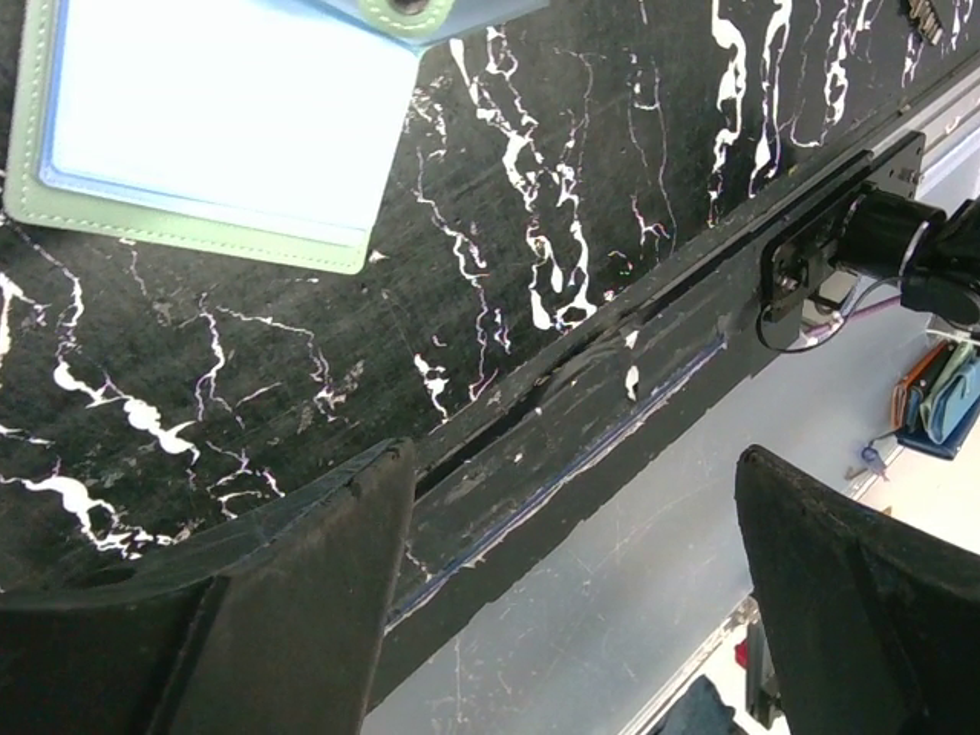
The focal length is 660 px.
Q1. Left/right offset of the stitched green cover @ (37,205) with respect to the end effector (centimetres)? Reply in plain English.
A1. 14.2 centimetres to the left, roughly.

Q2. How far in front of the end effector tip, along its axis, is the stitched green cover @ (37,205) (centimetres)? Reply in plain English.
A2. The stitched green cover @ (37,205): 6.3 centimetres.

